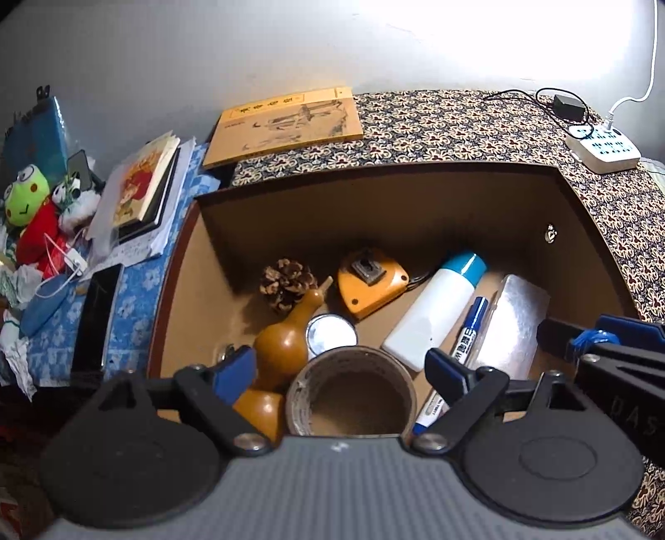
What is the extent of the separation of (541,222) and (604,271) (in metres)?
0.10

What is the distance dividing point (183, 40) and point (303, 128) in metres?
0.30

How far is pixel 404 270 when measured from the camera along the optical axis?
295mm

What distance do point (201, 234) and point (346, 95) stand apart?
0.41 meters

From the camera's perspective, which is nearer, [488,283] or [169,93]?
[488,283]

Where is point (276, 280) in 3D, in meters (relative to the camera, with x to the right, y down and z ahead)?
(-0.058, 0.004, 0.265)

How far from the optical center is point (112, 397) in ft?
0.22

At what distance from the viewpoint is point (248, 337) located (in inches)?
10.96

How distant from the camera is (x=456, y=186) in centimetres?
23.9

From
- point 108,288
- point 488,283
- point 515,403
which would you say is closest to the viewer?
point 515,403

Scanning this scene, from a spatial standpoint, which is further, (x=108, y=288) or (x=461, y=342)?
(x=108, y=288)

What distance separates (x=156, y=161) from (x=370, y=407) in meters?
0.50

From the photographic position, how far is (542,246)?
26.4 cm

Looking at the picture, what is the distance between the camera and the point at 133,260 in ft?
1.21

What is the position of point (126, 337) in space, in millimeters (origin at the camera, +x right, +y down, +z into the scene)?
(-265, 76, 306)

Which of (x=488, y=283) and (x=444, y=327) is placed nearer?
(x=444, y=327)

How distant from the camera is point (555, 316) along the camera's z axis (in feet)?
0.80

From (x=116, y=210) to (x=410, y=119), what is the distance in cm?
51.0

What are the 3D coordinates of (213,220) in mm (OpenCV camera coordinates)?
(-112, -47, 247)

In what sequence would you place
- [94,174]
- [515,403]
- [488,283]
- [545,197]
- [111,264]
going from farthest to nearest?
1. [94,174]
2. [111,264]
3. [488,283]
4. [545,197]
5. [515,403]

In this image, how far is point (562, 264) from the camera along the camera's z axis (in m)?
0.23

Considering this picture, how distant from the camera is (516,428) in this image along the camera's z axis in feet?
0.19

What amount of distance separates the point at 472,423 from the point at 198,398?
0.07 m
